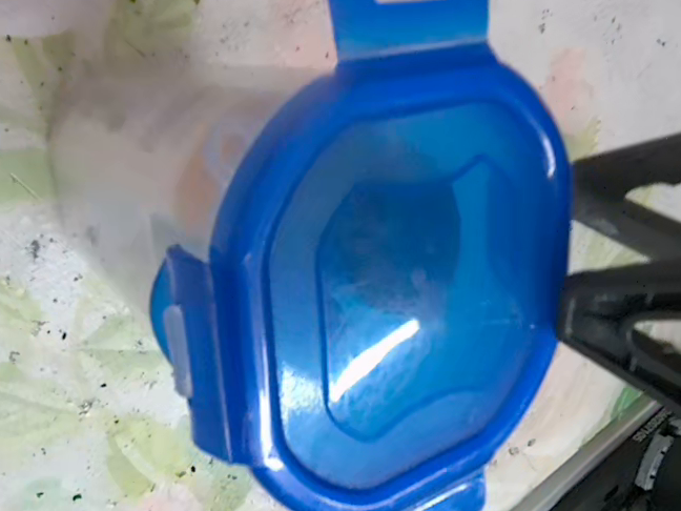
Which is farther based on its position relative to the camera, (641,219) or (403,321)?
(641,219)

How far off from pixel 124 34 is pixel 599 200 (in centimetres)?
15.7

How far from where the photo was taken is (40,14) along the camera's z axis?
0.710 ft

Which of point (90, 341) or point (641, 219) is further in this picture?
point (90, 341)

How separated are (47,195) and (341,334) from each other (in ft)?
0.470

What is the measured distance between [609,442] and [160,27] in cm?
37.4

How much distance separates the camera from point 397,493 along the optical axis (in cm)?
14.1

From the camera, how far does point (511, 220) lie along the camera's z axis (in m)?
0.141

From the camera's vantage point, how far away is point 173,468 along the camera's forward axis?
0.917ft

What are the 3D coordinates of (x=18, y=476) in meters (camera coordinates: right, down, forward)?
(-0.111, 0.071, 0.244)

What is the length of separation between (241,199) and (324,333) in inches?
1.07

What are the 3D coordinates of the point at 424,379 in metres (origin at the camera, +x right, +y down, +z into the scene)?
(0.016, 0.023, 0.140)

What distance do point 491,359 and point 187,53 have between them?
0.156 m

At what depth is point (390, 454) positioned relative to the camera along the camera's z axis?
0.140 metres

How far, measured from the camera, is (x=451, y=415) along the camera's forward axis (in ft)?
0.478

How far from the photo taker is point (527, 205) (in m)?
0.141

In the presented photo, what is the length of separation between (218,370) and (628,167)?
11.4 cm

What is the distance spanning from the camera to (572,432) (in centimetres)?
44.0

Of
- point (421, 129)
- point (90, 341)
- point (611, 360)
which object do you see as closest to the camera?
point (421, 129)

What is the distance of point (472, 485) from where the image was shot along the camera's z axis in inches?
6.21

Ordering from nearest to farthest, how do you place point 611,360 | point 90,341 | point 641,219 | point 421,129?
point 421,129, point 611,360, point 641,219, point 90,341

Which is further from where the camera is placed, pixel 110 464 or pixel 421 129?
pixel 110 464

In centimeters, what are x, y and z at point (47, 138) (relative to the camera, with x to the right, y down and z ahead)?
(-9.4, -3.5, 22.5)
